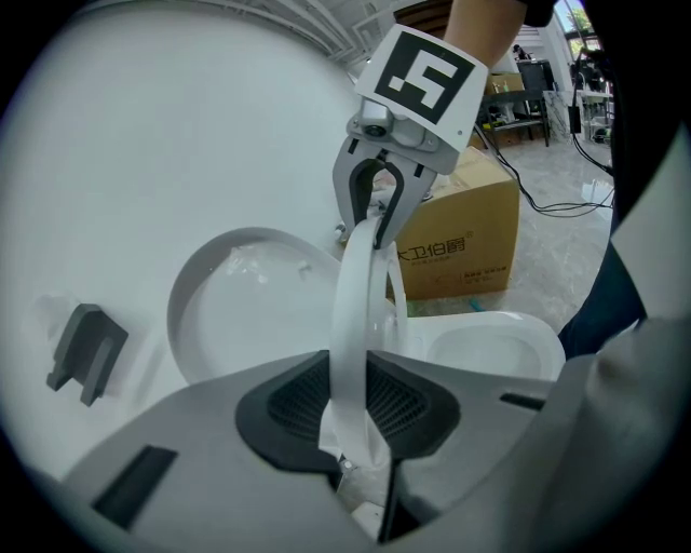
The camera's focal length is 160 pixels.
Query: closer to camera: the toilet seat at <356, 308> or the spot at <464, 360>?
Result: the toilet seat at <356, 308>
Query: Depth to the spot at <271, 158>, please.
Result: 52.6cm
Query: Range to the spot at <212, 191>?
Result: 34.9cm
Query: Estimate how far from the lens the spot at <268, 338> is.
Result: 24.6cm
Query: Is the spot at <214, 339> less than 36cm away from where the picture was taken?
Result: yes
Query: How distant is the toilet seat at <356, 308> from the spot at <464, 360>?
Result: 64.7cm
